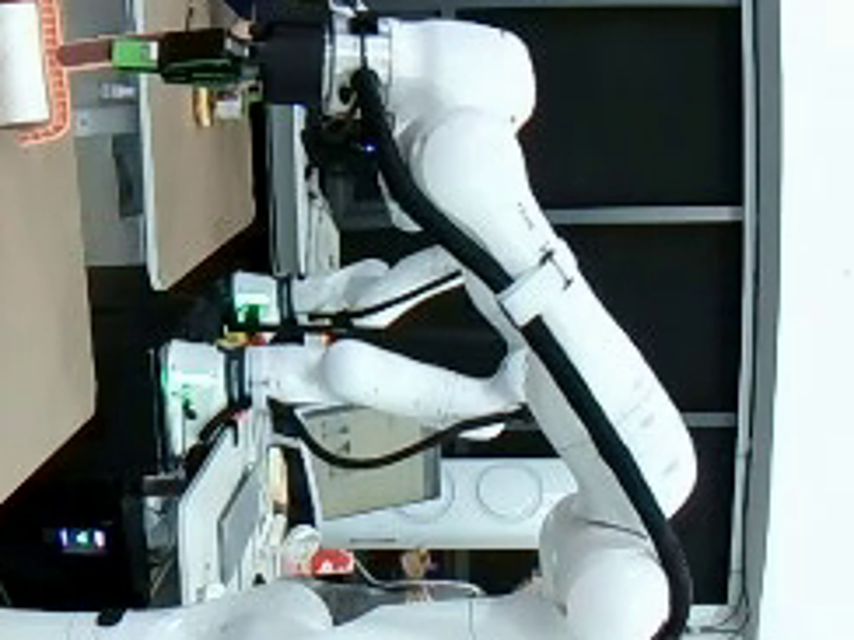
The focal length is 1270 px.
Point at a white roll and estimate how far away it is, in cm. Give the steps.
Pixel: (12, 22)
Edge pixels: (10, 1), (22, 123)
Size in the image = √((22 - 10)² + (123 - 1)²) = 123 px
True size ≈ 10.4 cm
Distance = focal length × true size / size in the image = 1270 × 10.4 / 123 = 107.4 cm
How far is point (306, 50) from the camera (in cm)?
99.8
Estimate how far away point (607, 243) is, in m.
4.32
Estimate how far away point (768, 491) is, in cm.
423.9
